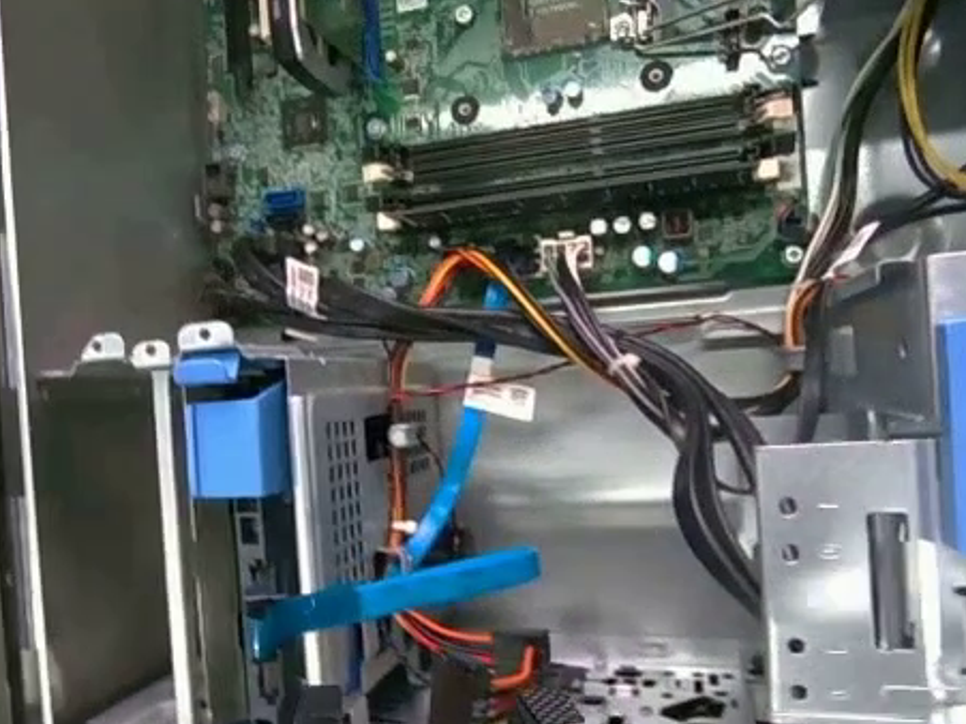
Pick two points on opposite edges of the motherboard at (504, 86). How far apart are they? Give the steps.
Actual span: about 24.6 cm
Edge pixels: (208, 86), (797, 86)
Span in the image = 797 - 208 = 589 px
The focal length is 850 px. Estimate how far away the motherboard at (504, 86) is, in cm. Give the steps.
Depth = focal length * actual span / span in the image = 850 * 24.6 / 589 = 35.5 cm
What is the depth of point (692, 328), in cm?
33.0
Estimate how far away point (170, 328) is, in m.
0.35
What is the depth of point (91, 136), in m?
0.30
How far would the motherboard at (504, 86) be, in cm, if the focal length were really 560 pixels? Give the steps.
Depth = focal length * actual span / span in the image = 560 * 24.6 / 589 = 23.4 cm
